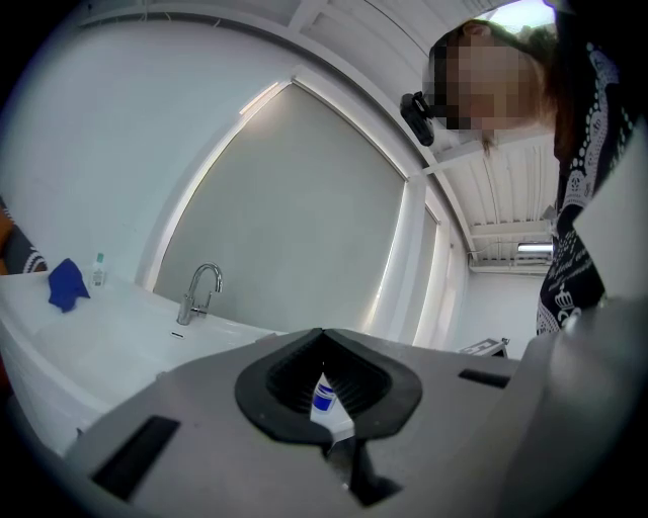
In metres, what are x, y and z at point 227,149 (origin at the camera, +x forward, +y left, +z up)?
(0.686, 0.538, 0.619)

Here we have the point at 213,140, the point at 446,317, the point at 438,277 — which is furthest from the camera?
the point at 446,317

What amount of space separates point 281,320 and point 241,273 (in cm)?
36.4

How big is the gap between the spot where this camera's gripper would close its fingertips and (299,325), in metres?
0.915

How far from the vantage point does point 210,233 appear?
667 mm

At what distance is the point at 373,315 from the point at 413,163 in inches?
66.30

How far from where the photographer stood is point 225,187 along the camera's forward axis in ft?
2.290

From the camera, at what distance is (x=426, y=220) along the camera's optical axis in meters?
1.865

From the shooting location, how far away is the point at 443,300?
2294 mm

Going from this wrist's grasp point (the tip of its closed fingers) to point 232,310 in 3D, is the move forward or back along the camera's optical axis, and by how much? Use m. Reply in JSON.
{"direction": "forward", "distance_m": 0.609}

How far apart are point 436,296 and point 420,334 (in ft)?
1.842

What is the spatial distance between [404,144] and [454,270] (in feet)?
7.937

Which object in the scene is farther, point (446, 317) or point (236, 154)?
point (446, 317)

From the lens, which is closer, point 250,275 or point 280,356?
point 280,356

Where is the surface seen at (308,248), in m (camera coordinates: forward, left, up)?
(0.955, 0.082, 0.055)

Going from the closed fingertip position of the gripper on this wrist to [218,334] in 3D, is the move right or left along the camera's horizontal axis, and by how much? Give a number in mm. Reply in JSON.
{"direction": "left", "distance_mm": 400}

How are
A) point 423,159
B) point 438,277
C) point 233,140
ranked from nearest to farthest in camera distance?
1. point 233,140
2. point 423,159
3. point 438,277

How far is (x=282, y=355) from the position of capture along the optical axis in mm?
72

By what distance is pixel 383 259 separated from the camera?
1.359 m

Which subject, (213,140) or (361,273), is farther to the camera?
(361,273)

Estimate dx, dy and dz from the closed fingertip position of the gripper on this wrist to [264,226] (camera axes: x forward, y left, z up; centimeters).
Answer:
(70.4, 32.3, 22.6)

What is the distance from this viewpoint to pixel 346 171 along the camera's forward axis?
1.119 metres

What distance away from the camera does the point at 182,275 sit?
594mm

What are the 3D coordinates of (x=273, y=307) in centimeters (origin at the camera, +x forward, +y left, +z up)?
(84.0, 27.4, -29.0)

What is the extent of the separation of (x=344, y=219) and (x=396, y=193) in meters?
0.842

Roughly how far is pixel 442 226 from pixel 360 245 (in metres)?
1.880

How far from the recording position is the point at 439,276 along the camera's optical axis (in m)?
1.853
